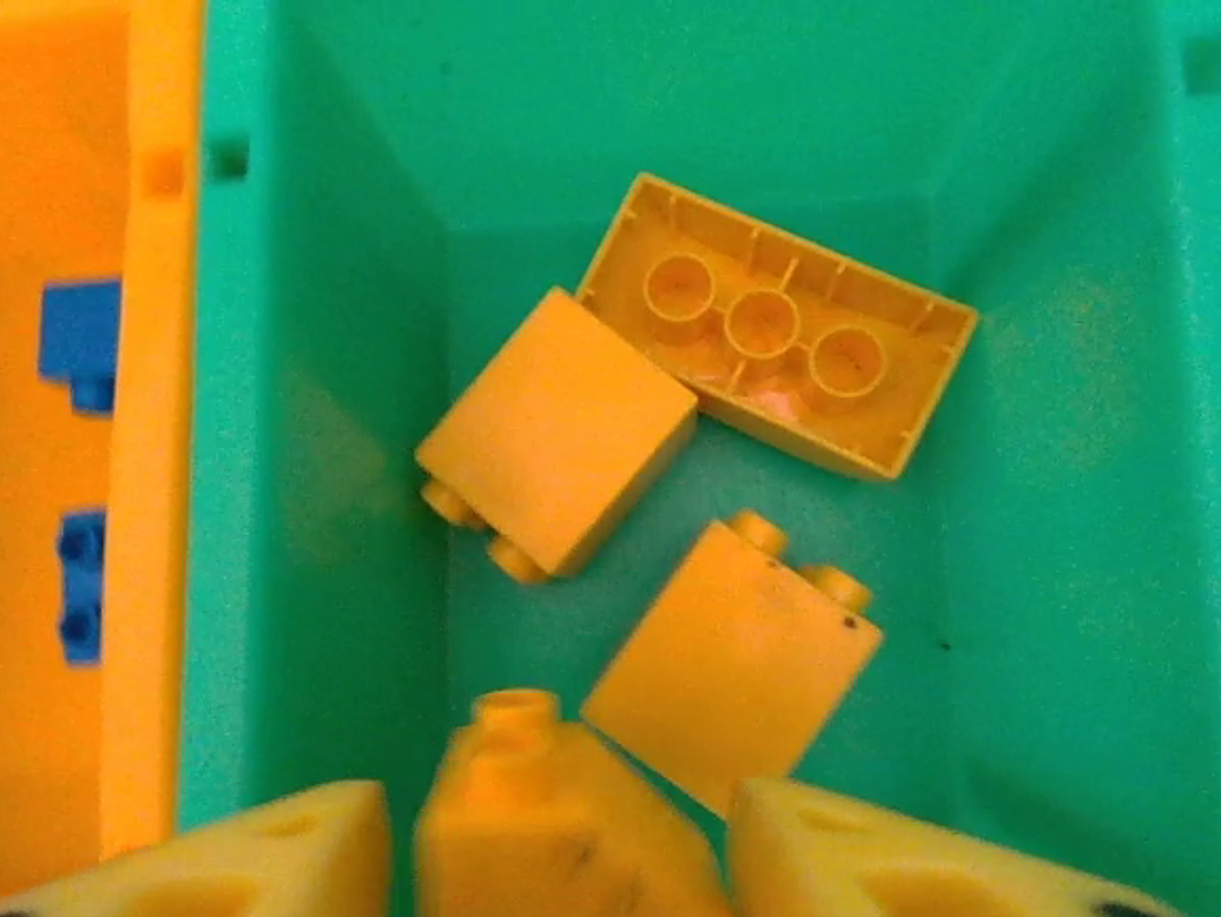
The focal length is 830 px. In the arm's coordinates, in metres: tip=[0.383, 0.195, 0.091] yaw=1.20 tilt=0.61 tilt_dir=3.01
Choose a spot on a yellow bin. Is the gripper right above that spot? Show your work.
Yellow bin: at (39, 117)
Going straight down, the gripper lands at: (556, 822)
Offset right in the image ≈ -0.086 m
Offset up in the image ≈ 0.104 m
Image right, in the arm's axes = (cos(yaw), sin(yaw)) = (cos(1.20), sin(1.20)) = (0.362, 0.932)
Image up, in the arm's axes = (-sin(yaw), cos(yaw)) = (-0.932, 0.362)
Move = offset right × image right + offset up × image up = -0.086 × (0.362, 0.932) + 0.104 × (-0.932, 0.362) = (-0.128, -0.043) m
New position = tip + move = (0.383, 0.195) + (-0.128, -0.043) = (0.255, 0.152) m
Length of the move = √((-0.128)² + (-0.043)²) = 0.135 m
Lined up (within 0.02 m)? 0.135 ≥ 0.02, so no
